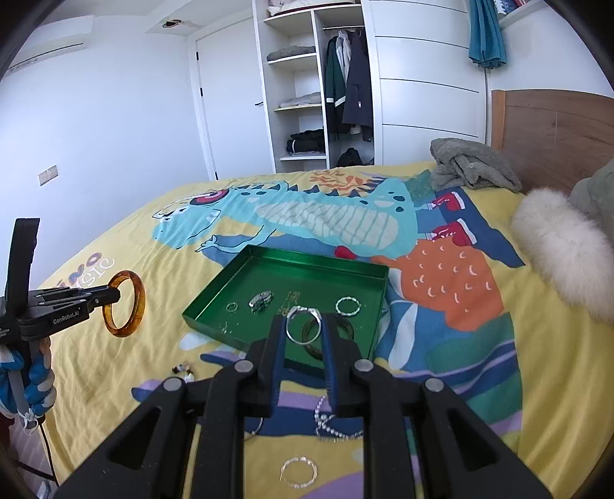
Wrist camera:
1. Tell me the distance between the camera and the surface at 273,299. In inches, please.
16.1 inches.
2. Give me the depth of the surface at 302,270. In inches, please.
18.5 inches.
3. What's the 3D distance the surface at 228,108 to the surface at 302,396 in inches?
99.2 inches.
4. What's the camera's distance to the surface at 473,383 in inches?
7.9 inches.
5. If you measured from the camera, would the surface at 228,108 or the surface at 390,85 be closer?
The surface at 390,85.
